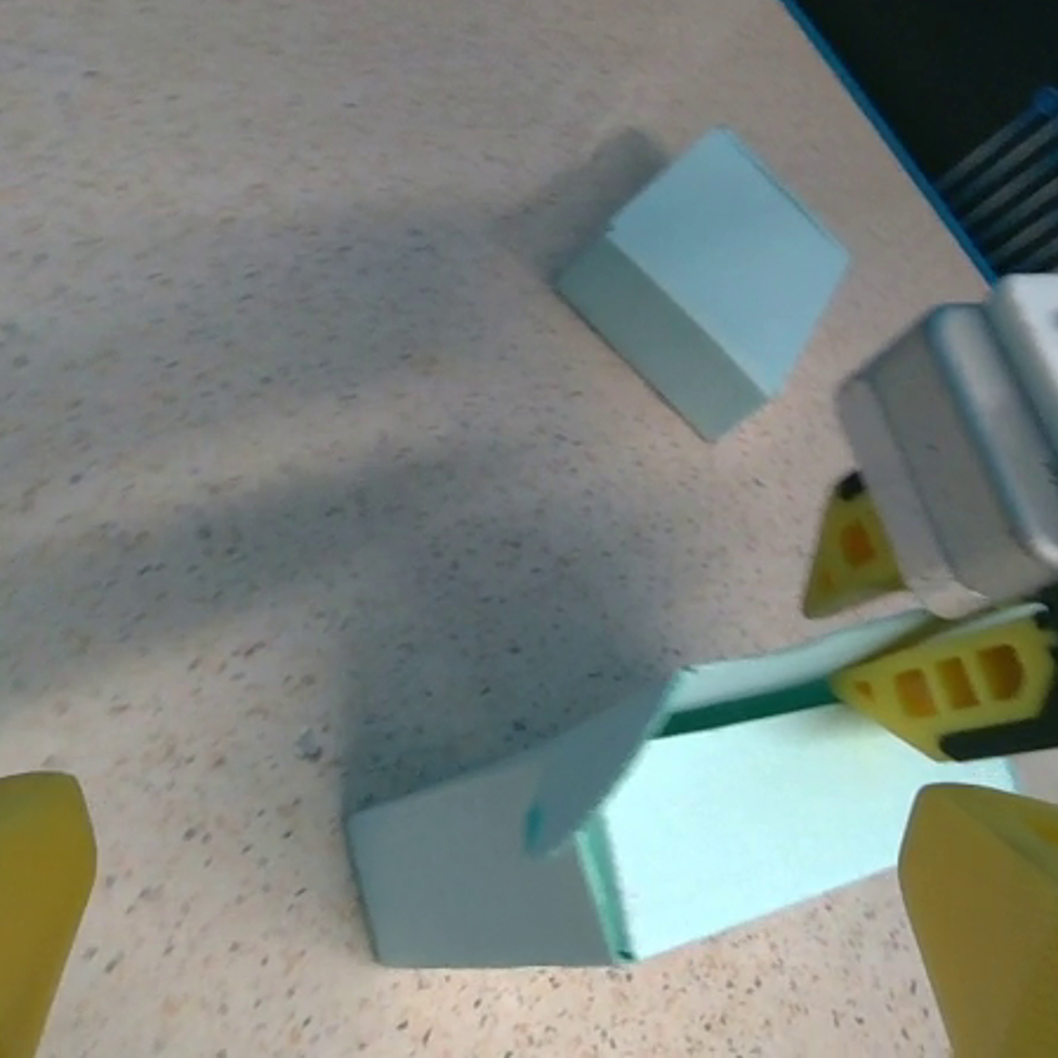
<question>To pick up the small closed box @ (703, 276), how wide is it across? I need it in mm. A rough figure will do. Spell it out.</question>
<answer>One hundred three millimetres</answer>
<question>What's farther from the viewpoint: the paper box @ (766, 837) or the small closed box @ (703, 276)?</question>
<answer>The small closed box</answer>
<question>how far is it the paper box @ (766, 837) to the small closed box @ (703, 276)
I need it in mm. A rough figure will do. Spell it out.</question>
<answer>Two hundred seventy-one millimetres</answer>
